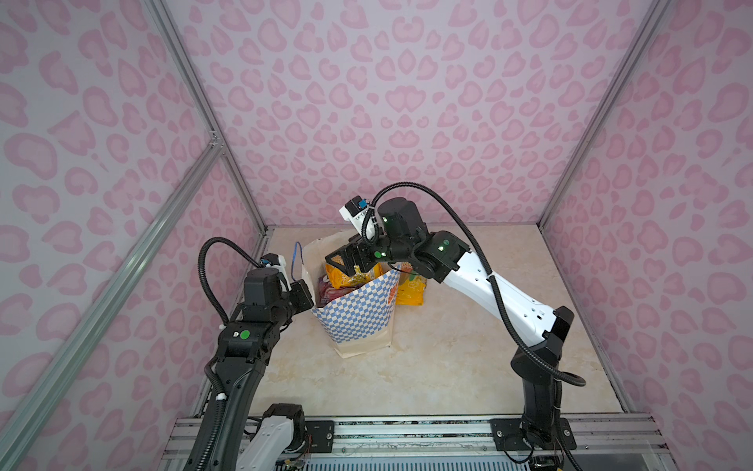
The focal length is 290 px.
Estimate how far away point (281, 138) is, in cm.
97.1
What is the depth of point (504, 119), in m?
0.935
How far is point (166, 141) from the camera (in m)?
0.745
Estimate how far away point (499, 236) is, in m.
1.206
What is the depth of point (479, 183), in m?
1.116
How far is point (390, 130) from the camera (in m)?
0.957
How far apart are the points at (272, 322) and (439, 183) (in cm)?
80.8
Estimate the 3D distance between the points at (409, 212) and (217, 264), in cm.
76.6
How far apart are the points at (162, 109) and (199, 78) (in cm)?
16.0
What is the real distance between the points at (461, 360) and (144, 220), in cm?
90.4
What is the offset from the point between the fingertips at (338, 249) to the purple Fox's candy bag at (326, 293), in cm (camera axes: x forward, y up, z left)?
19.2, -12.8, 6.7
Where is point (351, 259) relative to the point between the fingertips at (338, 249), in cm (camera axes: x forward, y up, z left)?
-8.4, -1.9, -4.1
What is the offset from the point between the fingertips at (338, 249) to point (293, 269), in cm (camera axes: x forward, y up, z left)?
0.8, -4.7, 10.6
